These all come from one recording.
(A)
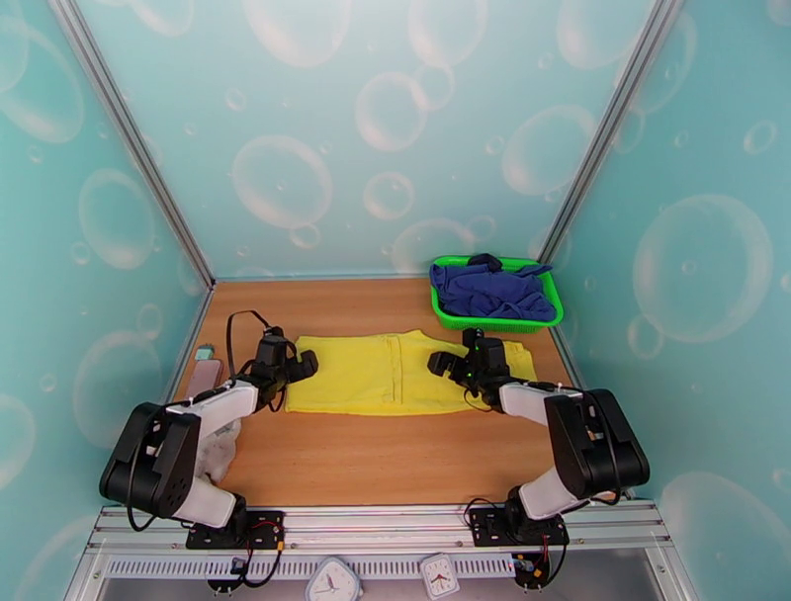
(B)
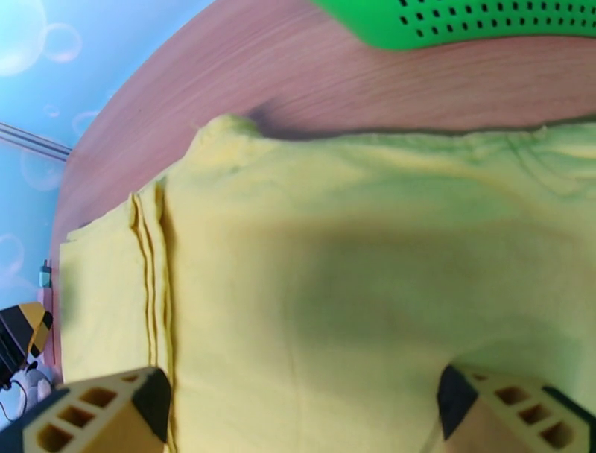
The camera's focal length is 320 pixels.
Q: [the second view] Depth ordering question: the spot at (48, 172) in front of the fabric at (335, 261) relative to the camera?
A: no
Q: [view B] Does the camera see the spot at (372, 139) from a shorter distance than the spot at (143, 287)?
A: yes
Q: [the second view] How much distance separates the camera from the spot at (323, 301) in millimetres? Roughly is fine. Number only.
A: 129
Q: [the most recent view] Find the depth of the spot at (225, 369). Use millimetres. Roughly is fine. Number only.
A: 150
